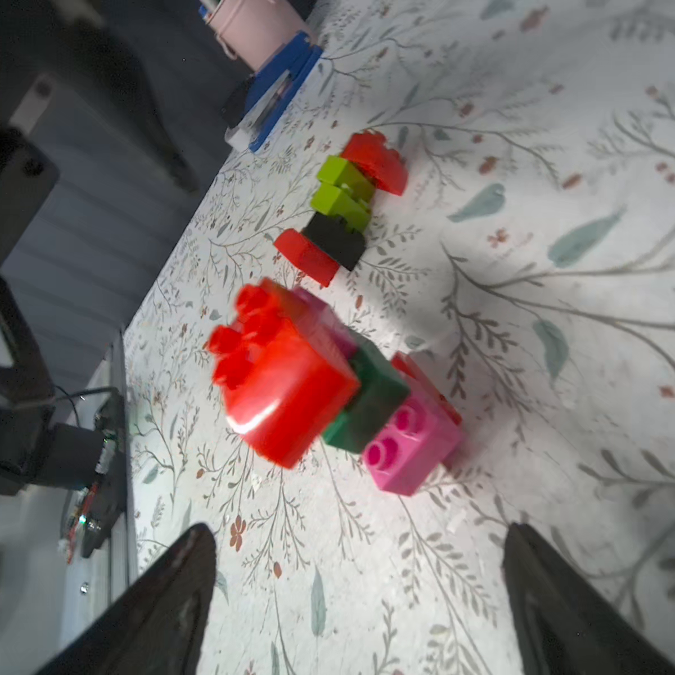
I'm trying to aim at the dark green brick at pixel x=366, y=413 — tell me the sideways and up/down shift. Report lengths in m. 0.000 to the right and 0.006 up
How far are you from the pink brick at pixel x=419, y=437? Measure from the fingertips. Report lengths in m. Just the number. 0.044
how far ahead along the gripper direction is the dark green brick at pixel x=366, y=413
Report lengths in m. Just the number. 0.042
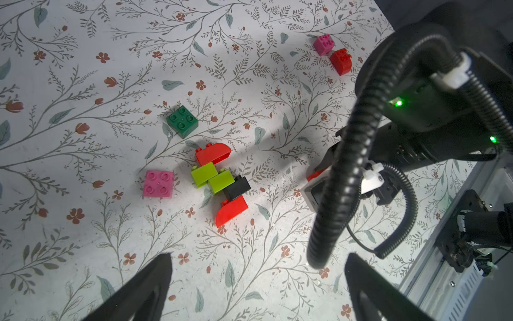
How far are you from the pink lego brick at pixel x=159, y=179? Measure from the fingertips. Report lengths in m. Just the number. 0.188
